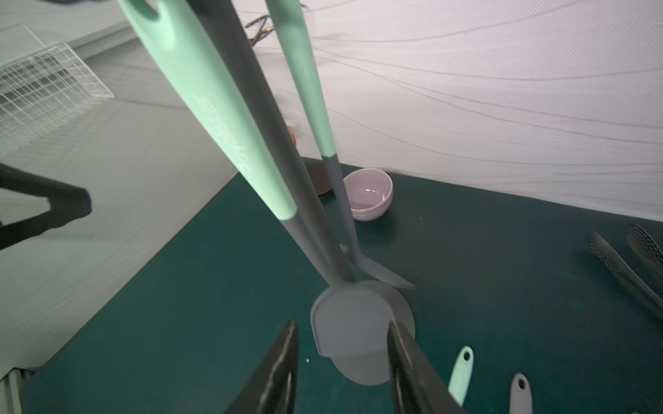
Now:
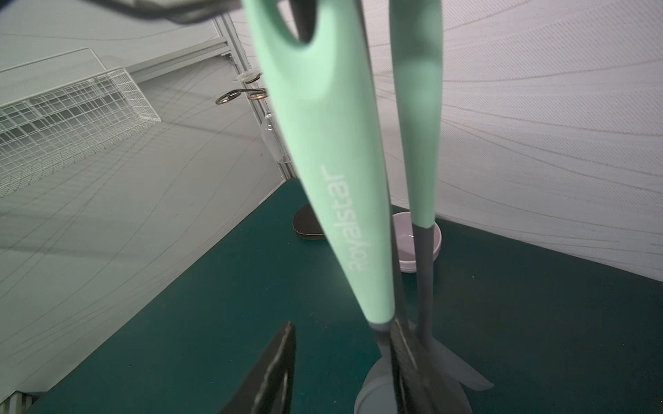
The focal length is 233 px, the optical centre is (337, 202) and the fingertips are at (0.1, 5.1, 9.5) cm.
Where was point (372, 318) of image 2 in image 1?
[278, 215]
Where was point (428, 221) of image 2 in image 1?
[328, 146]
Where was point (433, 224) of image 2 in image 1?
[334, 154]
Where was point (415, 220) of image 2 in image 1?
[321, 151]
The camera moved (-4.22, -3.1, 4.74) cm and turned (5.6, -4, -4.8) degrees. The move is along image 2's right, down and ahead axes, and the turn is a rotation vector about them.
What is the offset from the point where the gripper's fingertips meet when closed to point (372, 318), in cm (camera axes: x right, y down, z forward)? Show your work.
Match in image 1: (278, 215)
Lens distortion: small, but non-square pixels can throw off triangulation
Estimated depth: about 9.3 cm
Right of the camera: about 1.4 cm
Down from the camera: about 4.4 cm
Offset = (right, down, depth) - fingertips = (1.4, 4.4, 9.3) - (0.1, 5.1, 9.5) = (1.3, -0.7, -0.2) cm
Would closing now pinch that exact spot? yes
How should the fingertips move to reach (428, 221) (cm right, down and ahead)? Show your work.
Match in image 1: (328, 146)
Lens distortion: small
Corrected for the turn = (328, 146) rotated by (-5.6, 4, 4.8) degrees = (348, 170)
Disparity in x = 348 - 428 = -80 px
Pixels from centre = 348 - 337 = 11 px
Depth = (focal length * move right - pixels from centre * move ahead) / disparity = (233 * (-4.22) - 11 * 4.74) / (-80) = (-983.26 - 52.14) / (-80) = -1035.4 / (-80) = 12.9 cm
Right of the camera = (x - centre x) * depth / focal length = (428 - 337) * 12.9 / 233 = 5.0 cm
Down from the camera = (y - centre y) * depth / focal length = (221 - 202) * 12.9 / 233 = 1.1 cm
Offset = (right, down, depth) - fingertips = (5.0, 1.1, 12.9) - (0.1, 5.1, 9.5) = (4.9, -4.0, 3.4) cm
Would closing now pinch that exact spot? no
